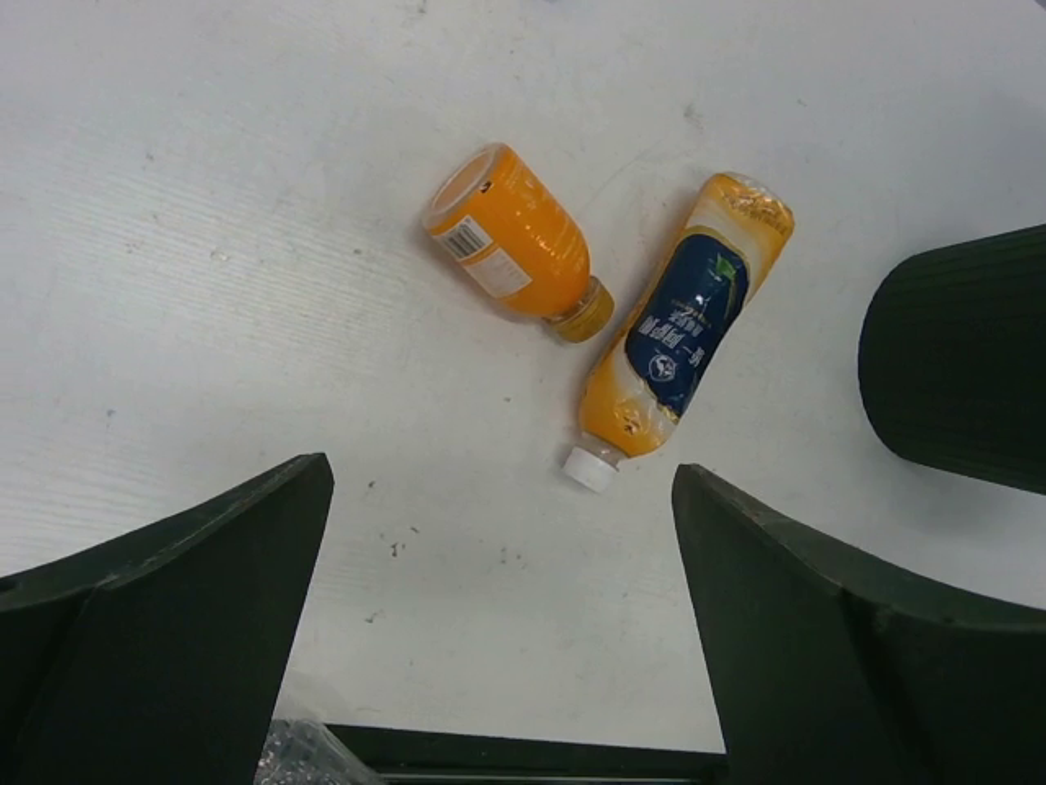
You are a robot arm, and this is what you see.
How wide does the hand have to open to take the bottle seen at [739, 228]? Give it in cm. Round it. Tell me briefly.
That'd be about 5 centimetres.

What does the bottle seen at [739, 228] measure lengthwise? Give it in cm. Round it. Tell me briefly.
Somewhere around 22 centimetres.

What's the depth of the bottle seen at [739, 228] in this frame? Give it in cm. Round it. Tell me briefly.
It's 39 centimetres away.

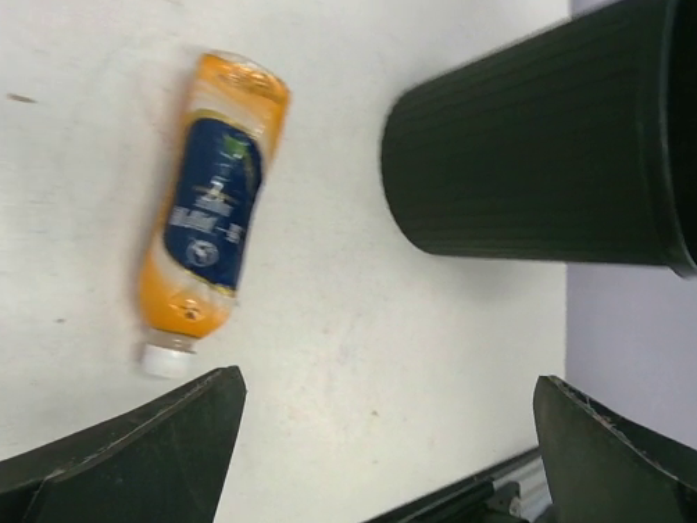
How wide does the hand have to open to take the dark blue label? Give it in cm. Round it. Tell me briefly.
That'd be about 5 centimetres.

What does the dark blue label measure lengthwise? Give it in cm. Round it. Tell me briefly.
Somewhere around 10 centimetres.

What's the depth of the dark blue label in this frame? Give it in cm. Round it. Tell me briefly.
It's 35 centimetres away.

